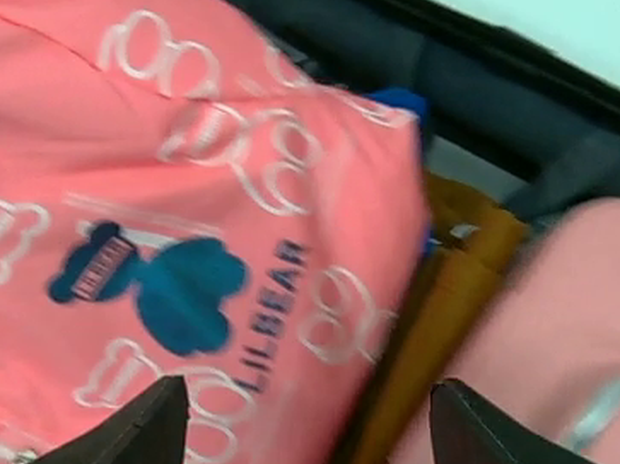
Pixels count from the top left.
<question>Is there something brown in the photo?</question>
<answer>Yes, there is.</answer>
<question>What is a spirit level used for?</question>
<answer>It is used to check whether a surface is perfectly horizontal or vertical.</answer>
<question>Checking: how far is the pink garment located at (x=16, y=99) from my camera right now, in inches?</question>
<answer>8.9</answer>
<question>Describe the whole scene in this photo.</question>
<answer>A coral-pink piece of fabric with white outline shapes and a dark blue print fills much of the view. Beside it are some brown material and a paler pink item, with dark material behind them. Two dark gripper tips poke in at the bottom edge.</answer>
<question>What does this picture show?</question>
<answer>It shows a close, slightly blurry view of printed pink fabric next to brown and pale pink items, with a gripper's dark tips at the bottom.</answer>
